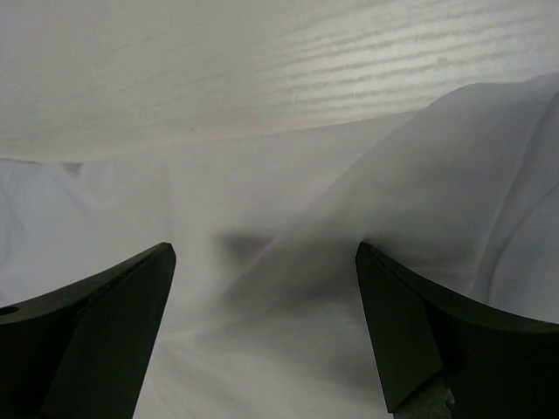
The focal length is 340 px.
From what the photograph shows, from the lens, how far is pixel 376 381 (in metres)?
0.164

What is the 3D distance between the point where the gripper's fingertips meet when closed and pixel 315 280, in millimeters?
31

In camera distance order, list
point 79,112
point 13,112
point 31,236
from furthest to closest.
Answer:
point 31,236 → point 13,112 → point 79,112

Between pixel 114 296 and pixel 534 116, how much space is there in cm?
14.4

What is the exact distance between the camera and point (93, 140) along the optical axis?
0.202 metres

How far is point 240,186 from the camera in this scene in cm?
16.8

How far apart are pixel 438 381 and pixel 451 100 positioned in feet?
0.308

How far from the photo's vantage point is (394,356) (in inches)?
4.13

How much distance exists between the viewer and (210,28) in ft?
0.500

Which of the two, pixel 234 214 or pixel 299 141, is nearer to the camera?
pixel 299 141

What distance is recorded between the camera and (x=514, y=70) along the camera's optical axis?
11.2 centimetres

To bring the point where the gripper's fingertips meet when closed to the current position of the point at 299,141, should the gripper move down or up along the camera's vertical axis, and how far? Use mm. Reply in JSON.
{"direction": "up", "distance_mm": 48}

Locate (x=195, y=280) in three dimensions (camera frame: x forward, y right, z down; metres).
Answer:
(0.197, -0.049, 0.038)

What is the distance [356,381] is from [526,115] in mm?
136

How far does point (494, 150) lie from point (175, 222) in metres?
0.155

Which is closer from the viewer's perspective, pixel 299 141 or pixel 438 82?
pixel 438 82

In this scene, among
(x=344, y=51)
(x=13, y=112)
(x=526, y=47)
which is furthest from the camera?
(x=13, y=112)

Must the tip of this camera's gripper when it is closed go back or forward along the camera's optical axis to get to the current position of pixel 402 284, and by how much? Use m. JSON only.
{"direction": "back", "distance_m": 0.050}

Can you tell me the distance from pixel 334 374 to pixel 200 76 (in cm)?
16.1

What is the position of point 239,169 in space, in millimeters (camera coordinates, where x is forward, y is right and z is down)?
(165, -19, -22)

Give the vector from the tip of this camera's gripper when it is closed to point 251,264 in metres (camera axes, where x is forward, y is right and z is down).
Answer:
(0.028, -0.008, 0.009)

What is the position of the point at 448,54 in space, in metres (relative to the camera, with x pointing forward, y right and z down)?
(0.118, 0.059, -0.056)

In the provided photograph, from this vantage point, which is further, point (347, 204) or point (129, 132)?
point (129, 132)

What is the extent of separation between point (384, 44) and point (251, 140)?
0.223ft

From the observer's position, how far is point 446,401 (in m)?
0.074

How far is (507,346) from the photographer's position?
53mm

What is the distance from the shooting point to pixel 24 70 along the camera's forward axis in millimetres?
212
